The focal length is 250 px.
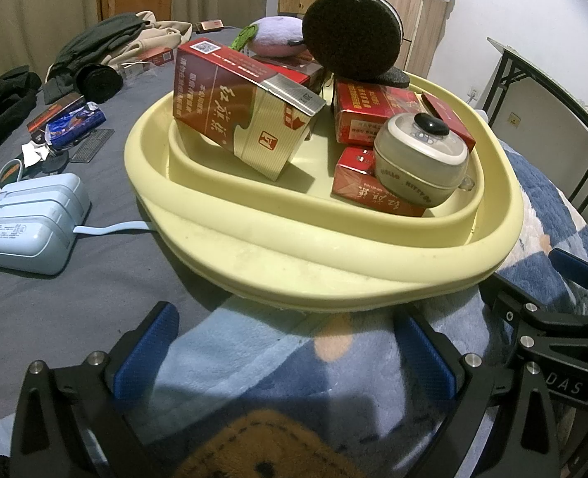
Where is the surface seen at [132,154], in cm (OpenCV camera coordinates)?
(-7.8, -4.1, 10.1)

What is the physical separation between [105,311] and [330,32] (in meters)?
0.20

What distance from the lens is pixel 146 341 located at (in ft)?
0.24

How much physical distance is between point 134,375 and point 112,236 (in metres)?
0.09

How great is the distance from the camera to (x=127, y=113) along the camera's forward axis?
20.6 centimetres

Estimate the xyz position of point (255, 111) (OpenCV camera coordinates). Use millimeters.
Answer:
(-18, -62, 113)

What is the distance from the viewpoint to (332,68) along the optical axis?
0.480 ft

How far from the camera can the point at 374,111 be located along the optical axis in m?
0.12

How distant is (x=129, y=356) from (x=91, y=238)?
0.10 metres

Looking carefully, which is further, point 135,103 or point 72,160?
point 135,103

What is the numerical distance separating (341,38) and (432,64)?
2.01 metres

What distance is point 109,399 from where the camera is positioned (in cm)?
4.5

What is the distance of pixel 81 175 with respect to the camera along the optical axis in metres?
0.15

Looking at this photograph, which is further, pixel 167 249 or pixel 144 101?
pixel 144 101

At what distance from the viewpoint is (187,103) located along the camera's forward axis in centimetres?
12.3

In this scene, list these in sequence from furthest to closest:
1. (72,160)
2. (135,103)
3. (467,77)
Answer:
(467,77) → (135,103) → (72,160)

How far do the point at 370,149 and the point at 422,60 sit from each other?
6.136ft

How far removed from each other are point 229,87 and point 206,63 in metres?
0.02

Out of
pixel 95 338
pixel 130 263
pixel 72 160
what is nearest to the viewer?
pixel 95 338

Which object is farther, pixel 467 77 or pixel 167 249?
pixel 467 77

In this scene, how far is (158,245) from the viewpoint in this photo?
0.12m

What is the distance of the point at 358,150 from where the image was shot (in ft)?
0.45

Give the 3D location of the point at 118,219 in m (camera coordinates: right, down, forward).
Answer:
(-0.107, -0.012, 0.129)
